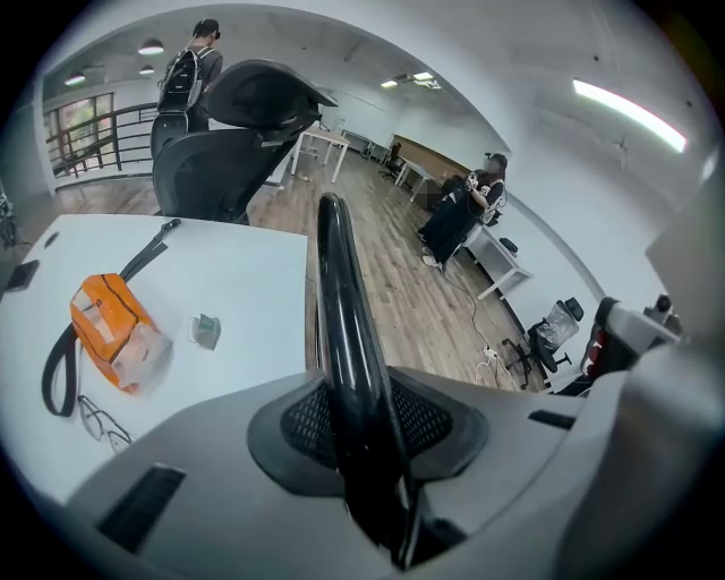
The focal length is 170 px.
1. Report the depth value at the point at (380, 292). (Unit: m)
around 1.482 m
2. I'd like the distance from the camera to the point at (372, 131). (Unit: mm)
around 4865 mm
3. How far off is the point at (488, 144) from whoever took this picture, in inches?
around 97.3 in
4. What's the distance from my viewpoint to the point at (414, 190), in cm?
around 436.0 cm
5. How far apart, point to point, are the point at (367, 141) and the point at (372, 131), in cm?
around 37.6 cm
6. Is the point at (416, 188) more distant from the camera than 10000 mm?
nope
